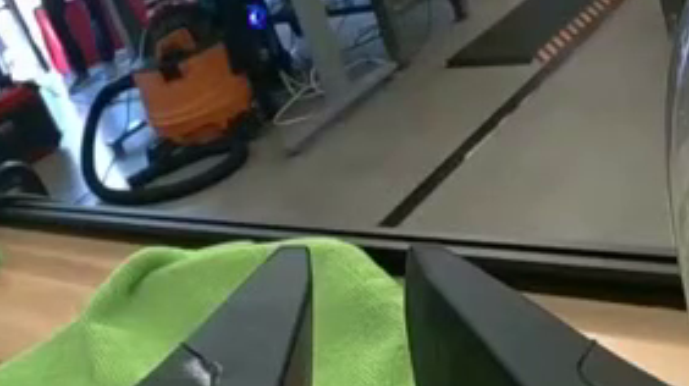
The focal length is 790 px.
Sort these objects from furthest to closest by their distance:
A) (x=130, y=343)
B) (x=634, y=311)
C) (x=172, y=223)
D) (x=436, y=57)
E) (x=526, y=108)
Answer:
(x=436, y=57) → (x=526, y=108) → (x=172, y=223) → (x=130, y=343) → (x=634, y=311)

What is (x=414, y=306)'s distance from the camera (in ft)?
0.342

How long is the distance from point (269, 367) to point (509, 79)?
117.03 inches

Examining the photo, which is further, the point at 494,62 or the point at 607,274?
the point at 494,62

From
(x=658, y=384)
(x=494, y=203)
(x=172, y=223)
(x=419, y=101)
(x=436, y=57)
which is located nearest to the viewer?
(x=658, y=384)

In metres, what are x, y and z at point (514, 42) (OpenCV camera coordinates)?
(0.689, -0.616, 3.268)

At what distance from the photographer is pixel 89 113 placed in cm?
341.9

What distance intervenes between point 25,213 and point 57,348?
283 mm

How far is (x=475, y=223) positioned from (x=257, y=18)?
178.9 cm

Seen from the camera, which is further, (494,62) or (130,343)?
(494,62)

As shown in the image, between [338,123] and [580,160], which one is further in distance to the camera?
[338,123]

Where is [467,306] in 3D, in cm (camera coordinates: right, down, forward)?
(1.3, 1.2, 8.6)

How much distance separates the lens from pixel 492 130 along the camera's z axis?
8.583ft

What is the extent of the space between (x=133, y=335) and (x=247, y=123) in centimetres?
303.7

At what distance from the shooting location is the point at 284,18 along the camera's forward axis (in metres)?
3.572

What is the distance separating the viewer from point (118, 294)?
0.424 metres

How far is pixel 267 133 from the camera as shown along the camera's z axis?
10.837ft

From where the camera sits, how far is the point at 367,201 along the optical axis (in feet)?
8.102

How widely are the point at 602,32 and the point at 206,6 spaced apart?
1615mm

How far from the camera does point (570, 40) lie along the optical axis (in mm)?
3095

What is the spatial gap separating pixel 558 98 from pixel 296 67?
1.371 metres

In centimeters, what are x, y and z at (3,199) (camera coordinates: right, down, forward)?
(-32.8, 0.6, 74.9)

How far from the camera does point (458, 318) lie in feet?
0.280
